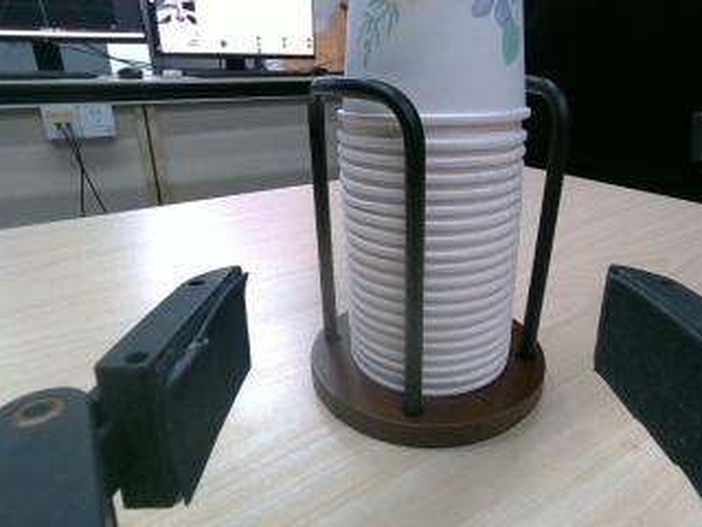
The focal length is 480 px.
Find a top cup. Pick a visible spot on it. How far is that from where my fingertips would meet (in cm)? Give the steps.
Where the fingertips would meet: at (415, 295), depth ≈ 11.4 cm
Top cup: at (435, 47), depth ≈ 14.7 cm
Ahead = object depth − fingertip depth = 14.7 − 11.4 = 3.3 cm
Right of the fingertips ≈ 0.9 cm
Down from the fingertips ≈ -7.5 cm
Distance = √(ahead² + right² + down²) = √(3.3² + 0.9² + (-7.5)²) = 8.2 cm
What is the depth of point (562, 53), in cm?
86.4
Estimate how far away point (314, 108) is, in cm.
18.6
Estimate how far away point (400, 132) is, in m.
0.157
